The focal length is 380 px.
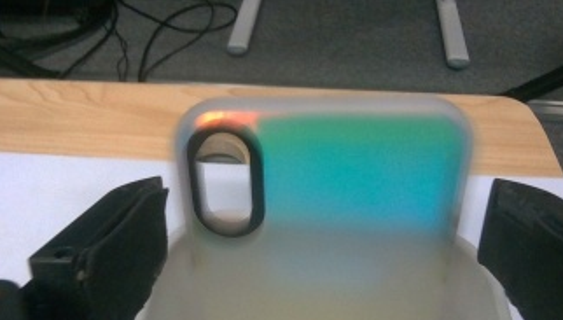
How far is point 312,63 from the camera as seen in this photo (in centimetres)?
133.6

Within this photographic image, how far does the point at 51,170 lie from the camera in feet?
0.82

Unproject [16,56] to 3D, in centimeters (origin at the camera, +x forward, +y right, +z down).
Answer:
(127.0, -87.5, -34.0)

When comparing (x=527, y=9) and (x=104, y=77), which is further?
(x=527, y=9)

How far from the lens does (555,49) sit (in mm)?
1359

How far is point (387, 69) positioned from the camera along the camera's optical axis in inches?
51.72

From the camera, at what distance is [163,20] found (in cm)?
149.6

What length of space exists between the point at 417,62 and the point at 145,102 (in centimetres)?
120.5

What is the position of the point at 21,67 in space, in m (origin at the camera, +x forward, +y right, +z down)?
(1.281, -0.866, -0.308)

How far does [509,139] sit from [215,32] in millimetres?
1317

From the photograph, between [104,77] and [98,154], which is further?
[104,77]

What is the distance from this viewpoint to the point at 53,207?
23.1 cm

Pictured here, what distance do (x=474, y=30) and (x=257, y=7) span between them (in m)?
0.83

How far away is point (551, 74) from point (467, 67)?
282 millimetres

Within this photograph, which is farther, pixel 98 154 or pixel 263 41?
pixel 263 41

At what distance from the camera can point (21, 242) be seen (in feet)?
0.71

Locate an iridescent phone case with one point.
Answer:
[334,179]

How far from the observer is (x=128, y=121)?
0.997ft
